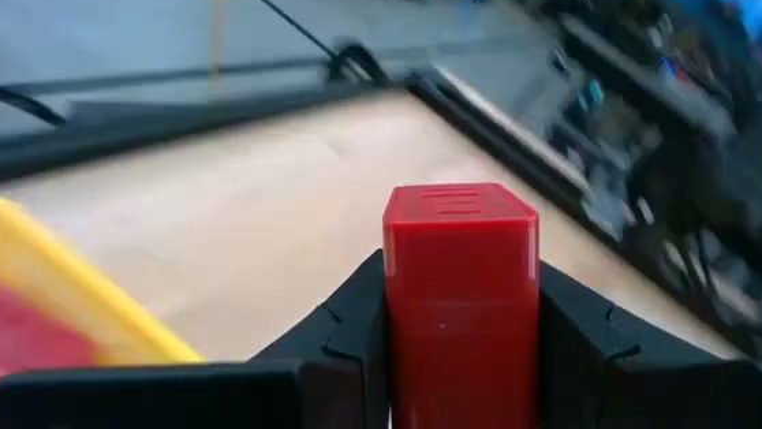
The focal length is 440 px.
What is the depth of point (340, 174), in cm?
38.9
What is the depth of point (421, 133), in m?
0.527
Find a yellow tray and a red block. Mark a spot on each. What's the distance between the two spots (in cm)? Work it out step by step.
Yellow tray: at (17, 253), depth ≈ 17.1 cm
Red block: at (460, 228), depth ≈ 7.7 cm
Gap in the image plane ≈ 16.3 cm
Depth gap = 17.1 - 7.7 = 9.4 cm
Total distance = √(gap in the image plane² + depth gap²) = √(16.3² + 9.4²) = 18.8 cm
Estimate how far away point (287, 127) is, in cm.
40.2
